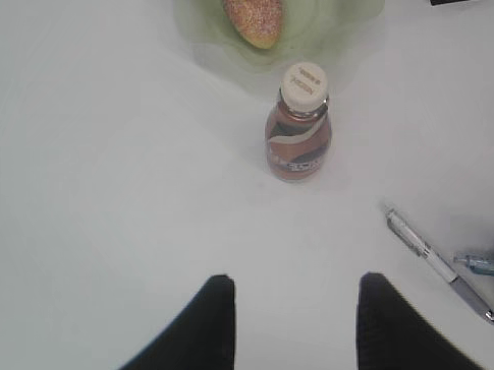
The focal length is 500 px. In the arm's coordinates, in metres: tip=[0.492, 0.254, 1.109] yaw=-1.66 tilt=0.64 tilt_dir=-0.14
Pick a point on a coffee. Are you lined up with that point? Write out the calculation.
Coffee: pixel (297, 134)
Going straight down, the gripper lands at: (276, 315)
Offset right in the picture: about 0.012 m
Offset up in the picture: about 0.134 m
Picture right, in the arm's axes = (cos(yaw), sin(yaw)) = (cos(-1.66), sin(-1.66)) = (-0.089, -0.996)
Picture up, in the arm's axes = (-sin(yaw), cos(yaw)) = (0.996, -0.089)
Move = offset right * picture right + offset up * picture up = 0.012 * (-0.089, -0.996) + 0.134 * (0.996, -0.089) = (0.132, -0.024) m
Goal = tip + move = (0.492, 0.254) + (0.132, -0.024) = (0.624, 0.230) m
Distance to move = sqrt(0.132^2 + (-0.024)^2) = 0.134 m
Lined up (within 0.02 m)? 0.134 >= 0.02, so no
